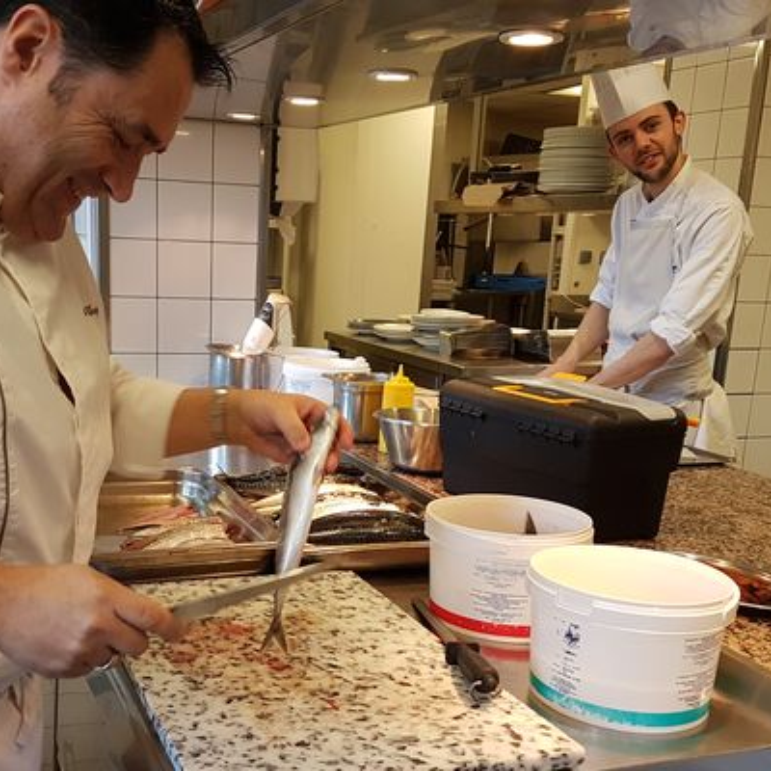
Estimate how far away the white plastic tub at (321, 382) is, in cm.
209.4
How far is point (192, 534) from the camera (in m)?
1.454
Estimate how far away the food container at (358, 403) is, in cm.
192.5
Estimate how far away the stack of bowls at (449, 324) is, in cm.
326.2
